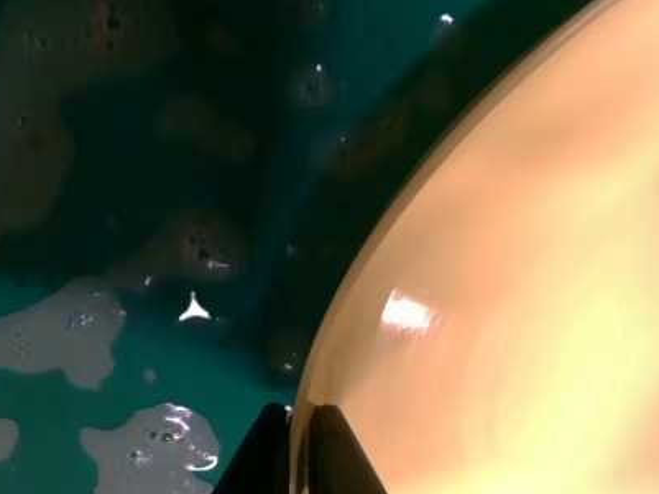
* **camera-to-surface at (345,345) distance:** 10 cm
* **camera-to-surface at (531,110) distance:** 9 cm
* **camera-to-surface at (298,243) distance:** 9 cm
* **camera-to-surface at (252,437) distance:** 8 cm
* **camera-to-surface at (122,32) distance:** 7 cm
* **camera-to-surface at (557,232) distance:** 10 cm
* **range to the surface at (651,30):** 8 cm
